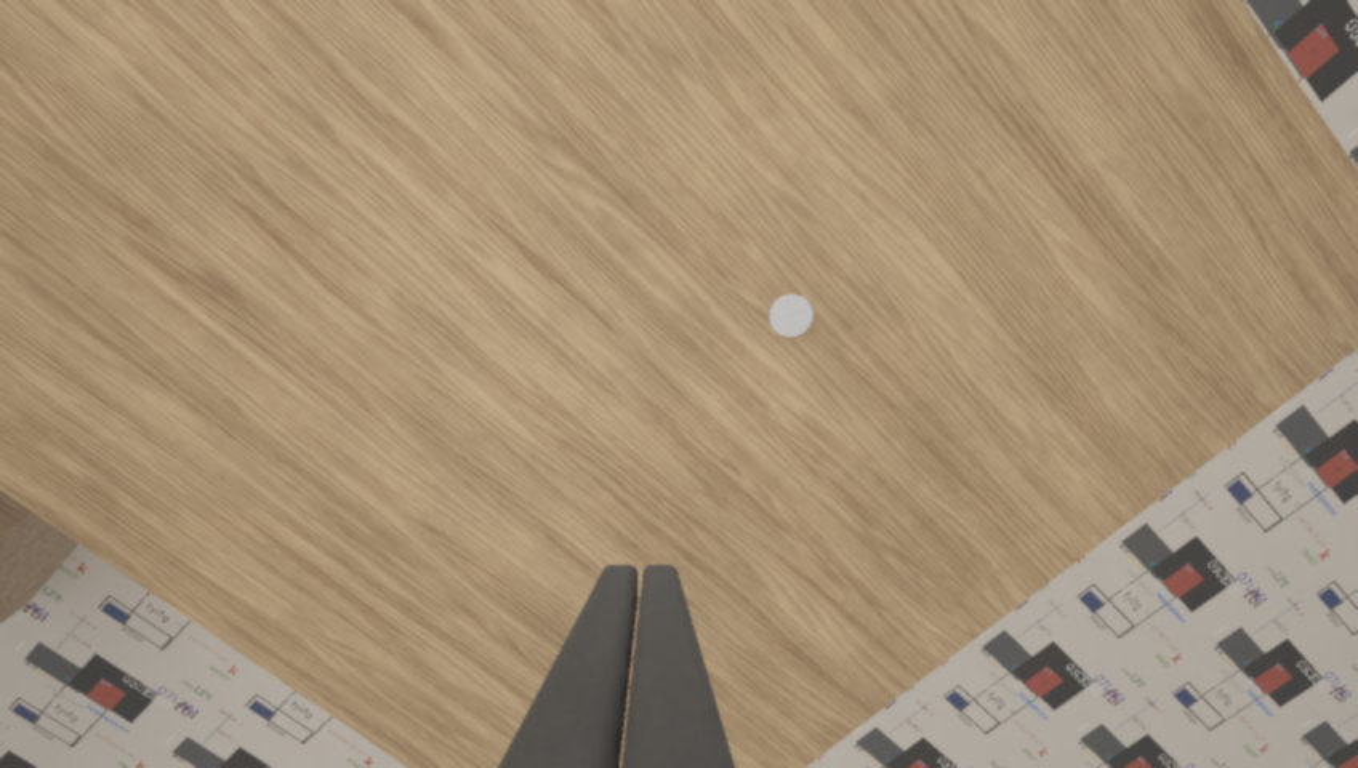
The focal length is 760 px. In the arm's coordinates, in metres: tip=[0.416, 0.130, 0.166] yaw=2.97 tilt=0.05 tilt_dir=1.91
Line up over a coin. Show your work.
Coin: pixel (790, 316)
Where the gripper would land: (656, 296)
Gap right in the picture ≈ 0.071 m
Gap up in the picture ≈ -0.010 m
Picture right, in the arm's axes = (cos(yaw), sin(yaw)) = (cos(2.97), sin(2.97)) = (-0.985, 0.171)
Picture up, in the arm's axes = (-sin(yaw), cos(yaw)) = (-0.171, -0.985)
Move = gap right · picture right + gap up · picture up = 0.071 · (-0.985, 0.171) + (-0.010) · (-0.171, -0.985) = (-0.068, 0.022) m
Target = tip + move = (0.416, 0.130) + (-0.068, 0.022) = (0.348, 0.152) m
Length of the move = √((-0.068)² + 0.022²) = 0.071 m
Lined up before the move (within 0.02 m)? 0.071 ≥ 0.02, so no
